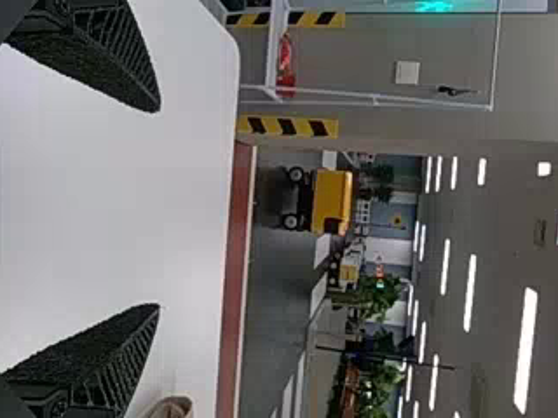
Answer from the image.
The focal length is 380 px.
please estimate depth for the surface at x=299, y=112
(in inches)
approximately 87.7 inches

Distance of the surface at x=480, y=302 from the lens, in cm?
approximately 546.0 centimetres

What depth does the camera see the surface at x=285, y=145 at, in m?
approximately 2.852 metres

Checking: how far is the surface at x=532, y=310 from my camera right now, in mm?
approximately 3583 millimetres

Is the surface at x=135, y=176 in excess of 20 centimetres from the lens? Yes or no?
yes

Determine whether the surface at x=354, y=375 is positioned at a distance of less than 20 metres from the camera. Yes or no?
yes

